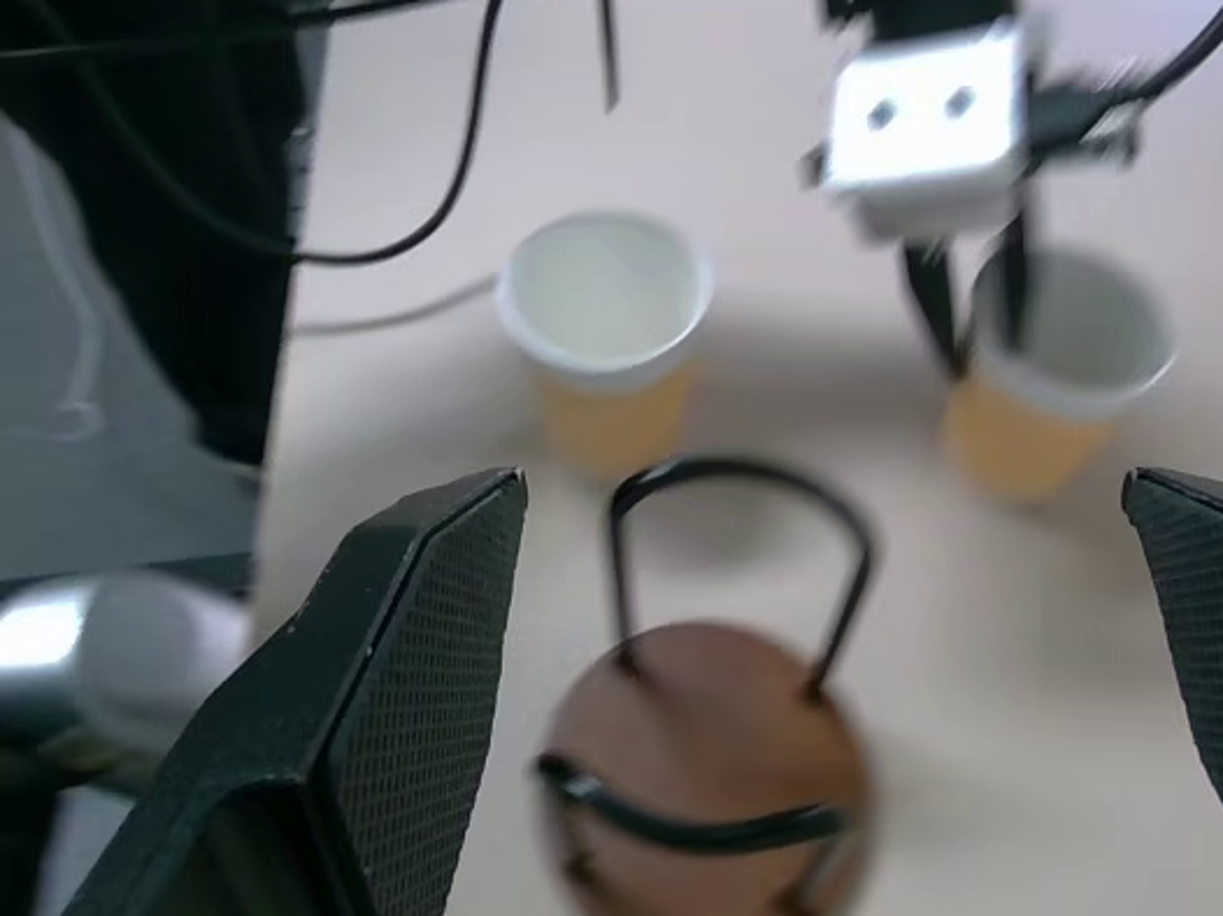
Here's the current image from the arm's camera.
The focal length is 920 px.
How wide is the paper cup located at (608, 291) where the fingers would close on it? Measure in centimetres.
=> 6.6 cm
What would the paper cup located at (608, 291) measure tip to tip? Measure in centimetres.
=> About 9.8 cm, I think.
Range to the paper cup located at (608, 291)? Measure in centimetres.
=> Roughly 34.9 cm.
